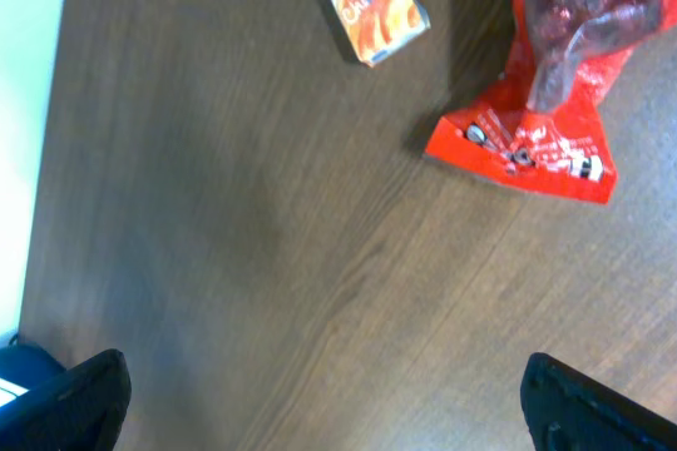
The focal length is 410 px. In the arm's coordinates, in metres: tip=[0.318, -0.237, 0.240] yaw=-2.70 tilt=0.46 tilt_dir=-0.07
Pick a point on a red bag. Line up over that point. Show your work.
Red bag: pixel (525, 138)
Going straight down, the gripper lands at: (451, 208)
Gap right in the picture ≈ 0.046 m
Gap up in the picture ≈ 0.055 m
Picture right, in the arm's axes = (cos(yaw), sin(yaw)) = (cos(-2.70), sin(-2.70)) = (-0.904, -0.427)
Picture up, in the arm's axes = (-sin(yaw), cos(yaw)) = (0.427, -0.904)
Move = gap right * picture right + gap up * picture up = 0.046 * (-0.904, -0.427) + 0.055 * (0.427, -0.904) = (-0.018, -0.069) m
Goal = tip + move = (0.318, -0.237) + (-0.018, -0.069) = (0.300, -0.306) m
Length of the move = sqrt((-0.018)^2 + (-0.069)^2) = 0.071 m
Lined up before moving (within 0.02 m)? 0.071 >= 0.02, so no
